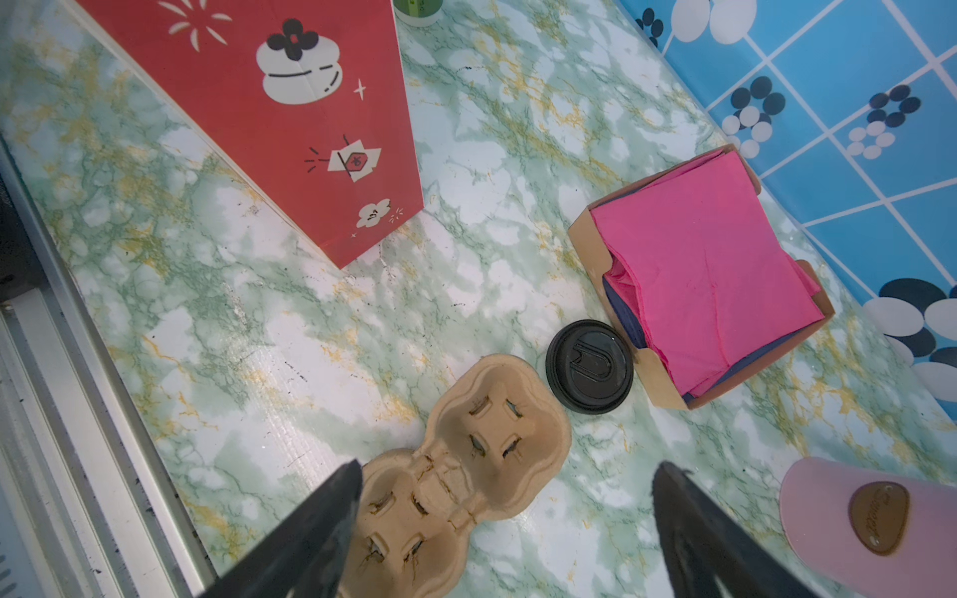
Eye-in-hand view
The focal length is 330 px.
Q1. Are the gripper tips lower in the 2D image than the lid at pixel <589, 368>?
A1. yes

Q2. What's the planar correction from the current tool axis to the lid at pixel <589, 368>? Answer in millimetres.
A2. 92 mm to the right, 127 mm down

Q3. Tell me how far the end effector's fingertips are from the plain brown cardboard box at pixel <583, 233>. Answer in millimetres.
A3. roughly 305 mm

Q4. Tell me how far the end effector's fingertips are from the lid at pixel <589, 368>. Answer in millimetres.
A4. roughly 261 mm

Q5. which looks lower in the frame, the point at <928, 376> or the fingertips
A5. the fingertips

